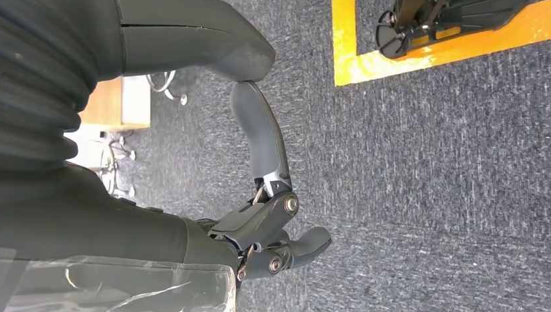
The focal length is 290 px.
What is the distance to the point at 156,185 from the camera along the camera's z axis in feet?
3.324

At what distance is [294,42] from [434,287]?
50.1cm

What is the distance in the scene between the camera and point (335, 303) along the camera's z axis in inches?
20.62

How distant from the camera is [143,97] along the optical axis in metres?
1.036

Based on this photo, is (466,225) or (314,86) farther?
(314,86)

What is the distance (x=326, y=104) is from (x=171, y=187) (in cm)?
62.9

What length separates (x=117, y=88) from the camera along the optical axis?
1012 millimetres

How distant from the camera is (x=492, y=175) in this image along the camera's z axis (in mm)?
375

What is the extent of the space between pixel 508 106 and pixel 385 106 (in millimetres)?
159

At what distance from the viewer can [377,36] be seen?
46.5 cm

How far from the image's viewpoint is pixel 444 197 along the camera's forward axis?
1.350 feet

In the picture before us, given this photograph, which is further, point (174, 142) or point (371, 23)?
point (174, 142)

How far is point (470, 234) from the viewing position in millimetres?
389

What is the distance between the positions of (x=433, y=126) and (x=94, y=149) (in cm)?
135.6

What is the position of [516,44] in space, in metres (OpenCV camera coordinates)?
(0.303, -0.140, 0.362)

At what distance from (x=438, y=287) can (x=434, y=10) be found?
379mm

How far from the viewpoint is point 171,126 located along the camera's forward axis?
3.073 feet

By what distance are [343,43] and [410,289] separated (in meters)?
0.426

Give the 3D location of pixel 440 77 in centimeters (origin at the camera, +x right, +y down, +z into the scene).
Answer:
(24.0, -11.4, 41.7)

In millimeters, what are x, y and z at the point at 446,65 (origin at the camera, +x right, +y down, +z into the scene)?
(245, -130, 411)

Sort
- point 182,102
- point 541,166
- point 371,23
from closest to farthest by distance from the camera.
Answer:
point 541,166 → point 371,23 → point 182,102

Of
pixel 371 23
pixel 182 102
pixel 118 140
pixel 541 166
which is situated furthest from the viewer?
pixel 118 140

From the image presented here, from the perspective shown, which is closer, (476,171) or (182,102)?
(476,171)
